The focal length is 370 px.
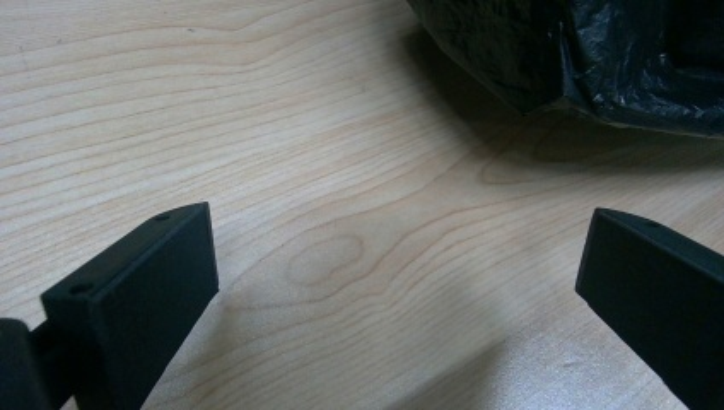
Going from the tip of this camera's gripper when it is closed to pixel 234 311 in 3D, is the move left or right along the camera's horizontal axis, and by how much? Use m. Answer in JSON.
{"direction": "left", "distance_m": 0.045}

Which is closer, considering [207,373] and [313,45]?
[207,373]

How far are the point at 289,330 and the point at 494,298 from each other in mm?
63

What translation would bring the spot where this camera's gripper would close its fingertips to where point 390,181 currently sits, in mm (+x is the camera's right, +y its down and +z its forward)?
(1, -16, 21)

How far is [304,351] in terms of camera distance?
10.0 cm

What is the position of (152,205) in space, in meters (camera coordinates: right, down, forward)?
(-0.066, 0.000, 0.117)

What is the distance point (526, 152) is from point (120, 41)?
0.176 meters

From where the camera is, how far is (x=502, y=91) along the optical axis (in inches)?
4.97

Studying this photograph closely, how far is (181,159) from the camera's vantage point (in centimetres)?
12.7

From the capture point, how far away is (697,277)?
6.2 centimetres

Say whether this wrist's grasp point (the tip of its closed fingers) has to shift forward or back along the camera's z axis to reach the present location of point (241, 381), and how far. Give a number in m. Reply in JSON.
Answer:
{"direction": "back", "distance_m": 0.019}

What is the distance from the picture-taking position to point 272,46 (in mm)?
166

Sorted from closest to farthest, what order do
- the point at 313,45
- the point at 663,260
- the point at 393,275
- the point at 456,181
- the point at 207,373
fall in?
the point at 663,260, the point at 207,373, the point at 393,275, the point at 456,181, the point at 313,45

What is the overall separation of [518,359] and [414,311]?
0.033m

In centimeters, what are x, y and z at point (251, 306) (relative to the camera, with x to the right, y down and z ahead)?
(-3.1, 2.9, 10.5)

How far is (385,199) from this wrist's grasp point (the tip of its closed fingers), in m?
0.019

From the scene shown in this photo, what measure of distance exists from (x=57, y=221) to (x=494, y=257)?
13.7cm

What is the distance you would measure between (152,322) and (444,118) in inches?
5.04

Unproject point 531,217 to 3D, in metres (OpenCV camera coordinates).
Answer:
(0.062, 0.004, 0.134)

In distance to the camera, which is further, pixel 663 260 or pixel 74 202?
pixel 74 202

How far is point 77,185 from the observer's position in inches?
4.61

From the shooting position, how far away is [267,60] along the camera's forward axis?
6.30 inches

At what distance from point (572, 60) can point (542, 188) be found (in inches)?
2.02

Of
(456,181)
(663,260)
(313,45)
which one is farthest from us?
(313,45)

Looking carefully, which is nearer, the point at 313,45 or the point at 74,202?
the point at 74,202

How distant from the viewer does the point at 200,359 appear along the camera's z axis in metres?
0.096

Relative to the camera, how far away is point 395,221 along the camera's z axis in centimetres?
12.5
